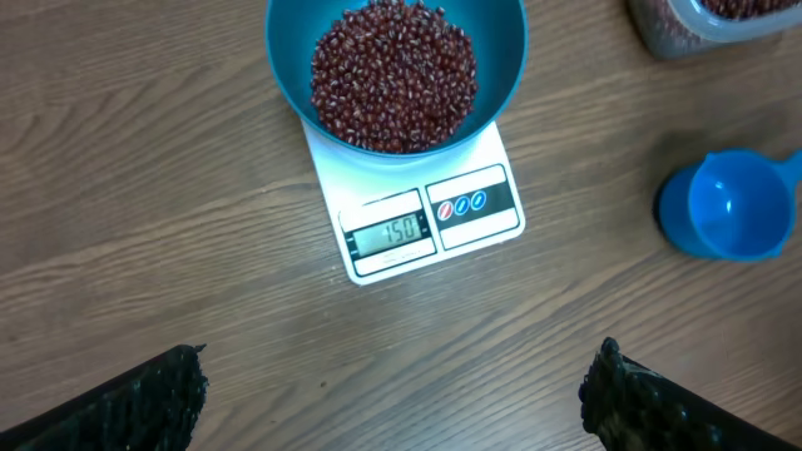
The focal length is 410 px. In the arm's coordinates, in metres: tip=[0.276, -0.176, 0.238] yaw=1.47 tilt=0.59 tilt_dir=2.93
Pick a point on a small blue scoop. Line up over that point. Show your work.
Small blue scoop: at (728, 201)
Spot straight below the gripper: (379, 306)
Error right in the picture ≈ 0.309 m
Error up in the picture ≈ 0.094 m
Picture right, in the arm's axes = (cos(yaw), sin(yaw)) = (cos(1.47), sin(1.47)) = (0.101, 0.995)
Picture up, in the arm's axes = (-sin(yaw), cos(yaw)) = (-0.995, 0.101)
Move = error right · picture right + error up · picture up = 0.309 · (0.101, 0.995) + 0.094 · (-0.995, 0.101) = (-0.062, 0.317) m
Goal = tip + move = (0.276, -0.176) + (-0.062, 0.317) = (0.214, 0.141) m
Length of the move = √((-0.062)² + 0.317²) = 0.323 m
Lined up already (within 0.02 m)? 0.323 ≥ 0.02, so no
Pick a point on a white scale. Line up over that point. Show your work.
White scale: at (424, 208)
Spot straight below the gripper: (379, 306)
Error right in the picture ≈ 0.035 m
Error up in the picture ≈ 0.080 m
Picture right, in the arm's axes = (cos(yaw), sin(yaw)) = (cos(1.47), sin(1.47)) = (0.101, 0.995)
Picture up, in the arm's axes = (-sin(yaw), cos(yaw)) = (-0.995, 0.101)
Move = error right · picture right + error up · picture up = 0.035 · (0.101, 0.995) + 0.080 · (-0.995, 0.101) = (-0.076, 0.043) m
Goal = tip + move = (0.276, -0.176) + (-0.076, 0.043) = (0.200, -0.133) m
Length of the move = √((-0.076)² + 0.043²) = 0.087 m
Lined up already (within 0.02 m)? 0.087 ≥ 0.02, so no
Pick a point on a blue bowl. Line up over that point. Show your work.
Blue bowl: at (491, 19)
Spot straight below the gripper: (379, 306)
Error right in the picture ≈ 0.078 m
Error up in the picture ≈ 0.212 m
Picture right, in the arm's axes = (cos(yaw), sin(yaw)) = (cos(1.47), sin(1.47)) = (0.101, 0.995)
Picture up, in the arm's axes = (-sin(yaw), cos(yaw)) = (-0.995, 0.101)
Move = error right · picture right + error up · picture up = 0.078 · (0.101, 0.995) + 0.212 · (-0.995, 0.101) = (-0.203, 0.099) m
Goal = tip + move = (0.276, -0.176) + (-0.203, 0.099) = (0.073, -0.077) m
Length of the move = √((-0.203)² + 0.099²) = 0.226 m
Lined up already (within 0.02 m)? 0.226 ≥ 0.02, so no
